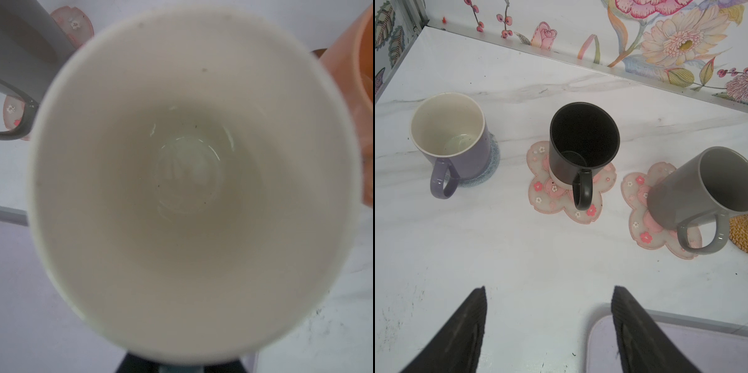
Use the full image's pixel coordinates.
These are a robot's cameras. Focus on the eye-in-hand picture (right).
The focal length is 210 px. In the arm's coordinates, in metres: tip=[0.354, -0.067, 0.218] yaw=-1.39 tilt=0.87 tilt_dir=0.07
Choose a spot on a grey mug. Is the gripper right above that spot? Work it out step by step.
Grey mug: pixel (707, 193)
Going straight down, the gripper lands at: (531, 284)
Error right in the picture ≈ 0.187 m
Error up in the picture ≈ 0.089 m
Picture right, in the arm's axes = (cos(yaw), sin(yaw)) = (cos(-1.39), sin(-1.39)) = (0.180, -0.984)
Picture up, in the arm's axes = (-sin(yaw), cos(yaw)) = (0.984, 0.180)
Move = error right · picture right + error up · picture up = 0.187 · (0.180, -0.984) + 0.089 · (0.984, 0.180) = (0.121, -0.168) m
Target = tip + move = (0.354, -0.067) + (0.121, -0.168) = (0.475, -0.235) m
Distance to move = √(0.121² + (-0.168)²) = 0.207 m
Lined up (within 0.02 m)? 0.207 ≥ 0.02, so no
